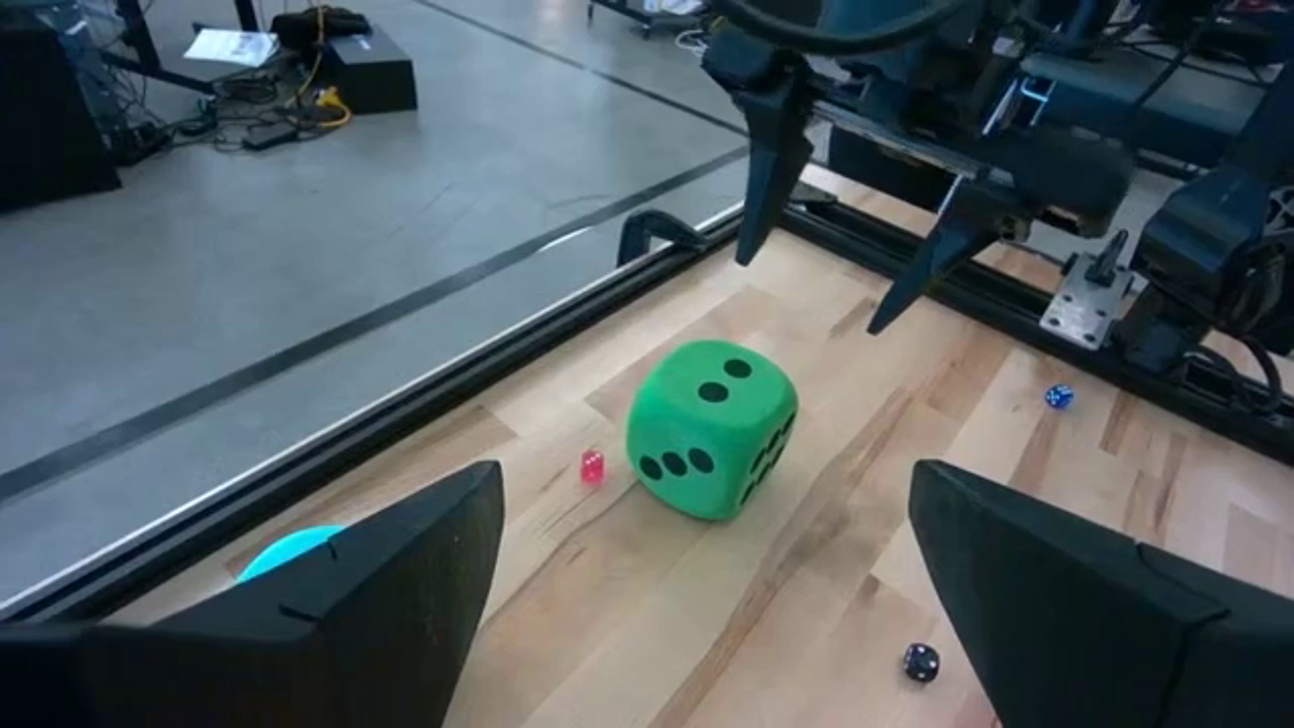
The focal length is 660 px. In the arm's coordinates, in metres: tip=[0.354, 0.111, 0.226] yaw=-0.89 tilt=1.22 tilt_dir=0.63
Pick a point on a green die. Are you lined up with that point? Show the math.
Green die: pixel (712, 415)
Spot straight below the gripper: below the image
Error right in the image ≈ 0.041 m
Error up in the image ≈ 0.184 m
Image right, in the arm's axes = (cos(yaw), sin(yaw)) = (cos(-0.89), sin(-0.89)) = (0.629, -0.777)
Image up, in the arm's axes = (-sin(yaw), cos(yaw)) = (0.777, 0.629)
Move = error right × image right + error up × image up = 0.041 × (0.629, -0.777) + 0.184 × (0.777, 0.629) = (0.169, 0.084) m
Target = tip + move = (0.354, 0.111) + (0.169, 0.084) = (0.523, 0.195) m
Length of the move = √(0.169² + 0.084²) = 0.189 m
Lined up (within 0.02 m)? 0.189 ≥ 0.02, so no
